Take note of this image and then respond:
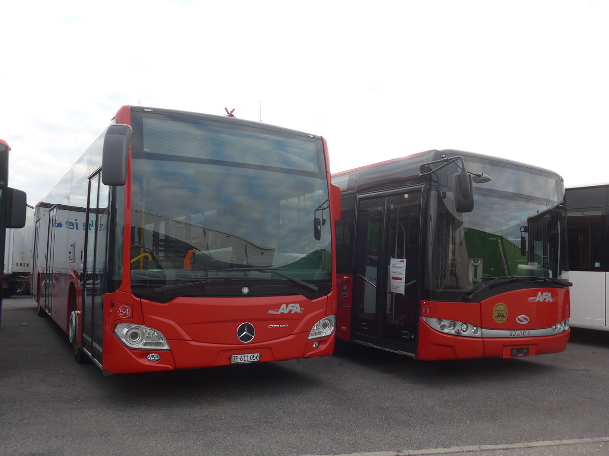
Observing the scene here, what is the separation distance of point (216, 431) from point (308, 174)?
3.12 meters

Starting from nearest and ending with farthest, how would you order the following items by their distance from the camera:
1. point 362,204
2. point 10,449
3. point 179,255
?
point 10,449 → point 179,255 → point 362,204

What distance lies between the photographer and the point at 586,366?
8.59 metres

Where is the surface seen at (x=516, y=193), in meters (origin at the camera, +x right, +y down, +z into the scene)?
(2.89, -0.47, 7.66)

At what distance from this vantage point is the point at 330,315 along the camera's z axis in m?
6.70

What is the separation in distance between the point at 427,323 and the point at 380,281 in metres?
1.13

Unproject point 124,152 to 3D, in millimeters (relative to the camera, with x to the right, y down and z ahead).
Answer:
(-1749, -731, 5445)

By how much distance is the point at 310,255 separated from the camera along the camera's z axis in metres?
6.53

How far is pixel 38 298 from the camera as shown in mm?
13664

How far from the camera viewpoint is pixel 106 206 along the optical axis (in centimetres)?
612

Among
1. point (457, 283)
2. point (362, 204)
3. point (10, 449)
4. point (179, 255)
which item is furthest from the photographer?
point (362, 204)

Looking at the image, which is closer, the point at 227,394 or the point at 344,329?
the point at 227,394

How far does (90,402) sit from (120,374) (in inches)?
52.4

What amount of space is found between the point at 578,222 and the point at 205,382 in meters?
7.83

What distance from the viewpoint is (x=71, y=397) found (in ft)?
20.2

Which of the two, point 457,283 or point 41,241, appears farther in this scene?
point 41,241

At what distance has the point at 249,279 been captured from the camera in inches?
238

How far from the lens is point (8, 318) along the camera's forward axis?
1377 cm

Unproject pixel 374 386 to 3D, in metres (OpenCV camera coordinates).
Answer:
(0.87, 1.98, 7.00)

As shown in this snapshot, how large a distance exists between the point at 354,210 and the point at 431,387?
118 inches

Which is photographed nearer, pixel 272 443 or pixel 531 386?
pixel 272 443

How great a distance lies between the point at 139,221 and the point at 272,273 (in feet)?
5.01

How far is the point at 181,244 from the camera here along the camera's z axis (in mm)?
5676
